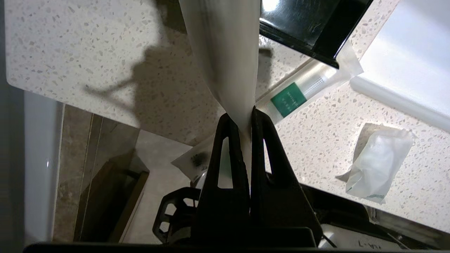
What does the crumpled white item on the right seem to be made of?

Thin plastic or paper

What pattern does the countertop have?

The countertop is pale with small scattered speckles.

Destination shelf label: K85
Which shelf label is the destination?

K85

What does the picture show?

A black gripper holds a pale, smooth object over a counter with a clear packet, a crumpled white item and a shiny black object on it.

Do you know how wide the green-labelled packet at (299, 95) is in meters?

0.028 m.

